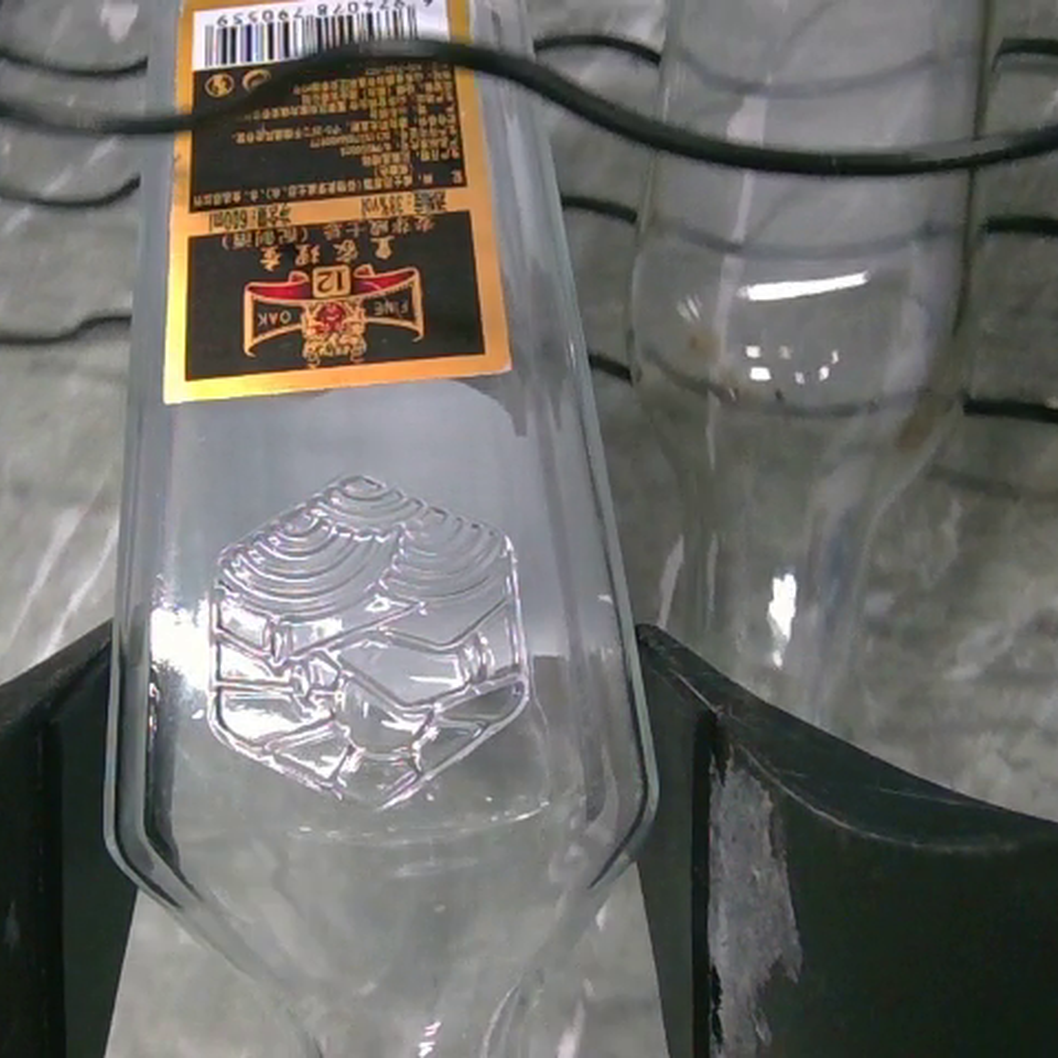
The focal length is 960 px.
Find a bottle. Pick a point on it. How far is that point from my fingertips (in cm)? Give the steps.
Where the fingertips would meet: pixel (401, 645), depth ≈ 14.9 cm
Bottle: pixel (384, 781), depth ≈ 10.7 cm
Forward = object depth − fingertip depth = 10.7 − 14.9 = -4.2 cm
Right of the fingertips ≈ 0.0 cm
Down from the fingertips ≈ 1.0 cm
Straight-line distance = √(forward² + right² + down²) = √((-4.2)² + 0.0² + 1.0²) = 4.3 cm
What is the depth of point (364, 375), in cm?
12.3
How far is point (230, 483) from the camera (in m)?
0.118
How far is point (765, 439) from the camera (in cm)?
15.9
